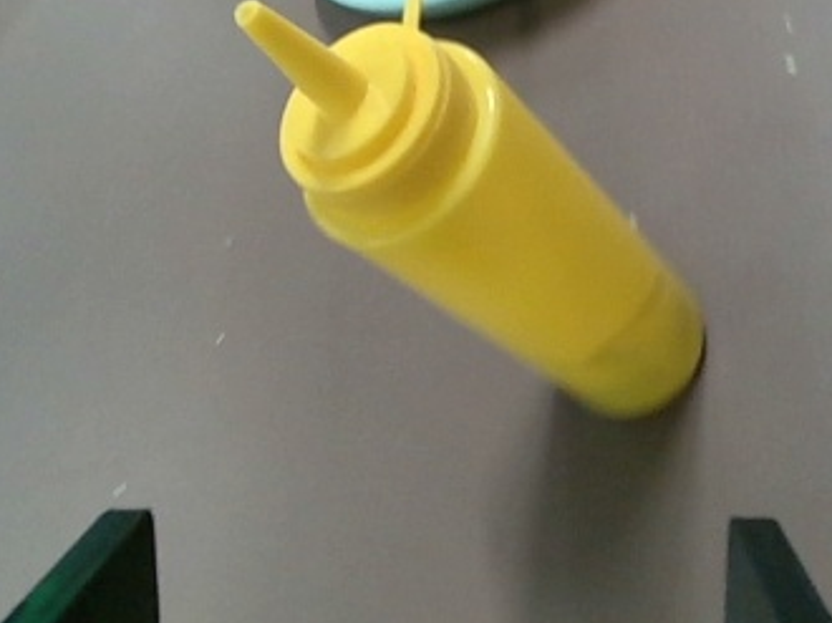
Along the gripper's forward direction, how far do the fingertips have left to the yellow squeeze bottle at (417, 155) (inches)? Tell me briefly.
0.8 in ahead.

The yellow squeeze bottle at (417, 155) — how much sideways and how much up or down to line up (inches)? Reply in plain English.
0.3 in to the left and 2.5 in up in the gripper's own frame.

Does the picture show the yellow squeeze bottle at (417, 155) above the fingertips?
Yes.

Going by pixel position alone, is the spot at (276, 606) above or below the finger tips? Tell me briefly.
In the photo, the spot at (276, 606) is below the finger tips.

